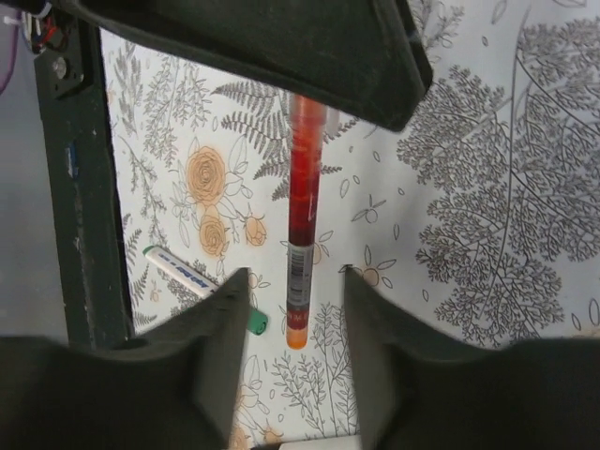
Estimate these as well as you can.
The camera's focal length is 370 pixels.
Operator: Distance of the spot at x=20, y=297 from the lens?
(A) 0.48 m
(B) 4.77 m
(C) 2.22 m
(D) 1.04 m
Robot: A
Operator: Need depth of the red pen at x=302, y=187 from the camera.
(A) 0.18 m
(B) 0.28 m
(C) 0.42 m
(D) 0.12 m
Robot: D
Operator: What's the depth to the spot at x=285, y=424?
(A) 0.07 m
(B) 0.23 m
(C) 0.13 m
(D) 0.42 m
Robot: B
Operator: i need the depth for the spot at x=407, y=13
(A) 0.01 m
(B) 0.02 m
(C) 0.04 m
(D) 0.08 m
Robot: D
Operator: What distance is the spot at x=263, y=79 from the camera at?
(A) 0.05 m
(B) 0.03 m
(C) 0.09 m
Robot: C
Operator: How far is the spot at x=478, y=399 from me, looking through this camera? Round it.
Robot: 0.04 m
Operator: So is the spot at x=583, y=107 further from the camera than 0.2 m, would you say?
(A) Yes
(B) No
Robot: B
